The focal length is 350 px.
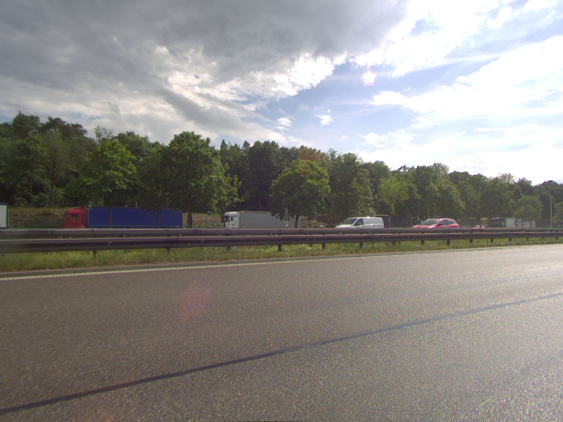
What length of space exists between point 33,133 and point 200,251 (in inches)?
2539

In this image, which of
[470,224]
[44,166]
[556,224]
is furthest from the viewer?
[44,166]

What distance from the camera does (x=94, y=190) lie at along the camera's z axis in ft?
115

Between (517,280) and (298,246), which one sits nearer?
(517,280)

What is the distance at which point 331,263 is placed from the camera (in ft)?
31.7

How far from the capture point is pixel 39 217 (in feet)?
181

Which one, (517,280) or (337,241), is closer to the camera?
(517,280)

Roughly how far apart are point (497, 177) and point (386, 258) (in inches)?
3142

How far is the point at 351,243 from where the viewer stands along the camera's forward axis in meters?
14.1

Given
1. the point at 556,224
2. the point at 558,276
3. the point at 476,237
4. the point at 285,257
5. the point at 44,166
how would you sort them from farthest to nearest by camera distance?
1. the point at 44,166
2. the point at 556,224
3. the point at 476,237
4. the point at 285,257
5. the point at 558,276

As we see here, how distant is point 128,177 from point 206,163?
10105 millimetres

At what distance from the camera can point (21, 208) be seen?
56268 mm

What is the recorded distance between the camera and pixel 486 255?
42.4 feet

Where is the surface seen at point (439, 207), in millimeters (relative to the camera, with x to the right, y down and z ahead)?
(28730, -598, 64139)

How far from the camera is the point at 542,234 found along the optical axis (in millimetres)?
23885

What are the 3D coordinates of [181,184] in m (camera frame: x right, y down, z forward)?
(-11.38, -2.86, 38.85)

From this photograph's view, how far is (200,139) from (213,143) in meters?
1.51

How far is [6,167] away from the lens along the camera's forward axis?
5605 cm

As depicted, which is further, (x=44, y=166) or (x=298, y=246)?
(x=44, y=166)

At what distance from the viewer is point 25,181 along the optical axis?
64179 mm

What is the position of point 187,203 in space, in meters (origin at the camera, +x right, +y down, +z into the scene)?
(-10.72, -0.87, 39.08)

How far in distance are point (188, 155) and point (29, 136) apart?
4094 cm

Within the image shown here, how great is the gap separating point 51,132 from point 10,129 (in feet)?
48.6
